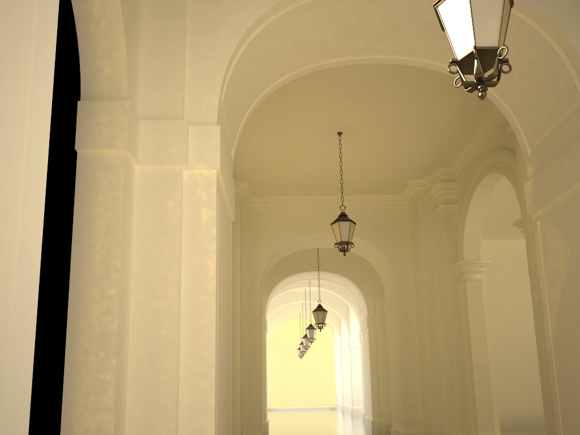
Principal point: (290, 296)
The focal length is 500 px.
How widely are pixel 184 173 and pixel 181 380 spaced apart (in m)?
1.86

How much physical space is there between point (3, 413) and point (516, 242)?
19265mm

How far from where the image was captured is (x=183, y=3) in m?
4.70

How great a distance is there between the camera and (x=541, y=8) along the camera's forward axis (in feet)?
16.0

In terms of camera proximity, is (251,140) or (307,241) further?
(307,241)

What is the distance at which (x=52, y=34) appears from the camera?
1258 mm

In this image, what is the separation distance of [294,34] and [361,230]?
8.17 m

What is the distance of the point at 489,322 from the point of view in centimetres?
1112

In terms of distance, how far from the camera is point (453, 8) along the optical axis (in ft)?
9.81

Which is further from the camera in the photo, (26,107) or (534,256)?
(534,256)

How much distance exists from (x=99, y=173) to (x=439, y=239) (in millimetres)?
9354

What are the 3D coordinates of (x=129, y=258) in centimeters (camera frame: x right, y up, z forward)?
(-135, 32, 419)

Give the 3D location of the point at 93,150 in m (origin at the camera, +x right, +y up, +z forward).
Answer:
(-1.61, 1.20, 4.08)

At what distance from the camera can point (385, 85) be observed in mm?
8379

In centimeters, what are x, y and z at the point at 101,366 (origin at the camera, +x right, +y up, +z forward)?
(-144, -54, 379)

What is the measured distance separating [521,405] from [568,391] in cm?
1300

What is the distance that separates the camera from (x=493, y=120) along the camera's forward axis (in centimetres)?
941

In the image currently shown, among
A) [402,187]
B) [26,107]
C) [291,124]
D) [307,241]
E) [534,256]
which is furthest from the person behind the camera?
[307,241]

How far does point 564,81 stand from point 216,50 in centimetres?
354

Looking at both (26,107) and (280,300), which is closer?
(26,107)

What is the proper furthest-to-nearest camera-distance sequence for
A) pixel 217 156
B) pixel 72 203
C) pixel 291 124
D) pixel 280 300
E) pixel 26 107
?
1. pixel 280 300
2. pixel 291 124
3. pixel 217 156
4. pixel 72 203
5. pixel 26 107

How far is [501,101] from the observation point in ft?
20.0

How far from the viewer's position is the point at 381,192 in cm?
1309
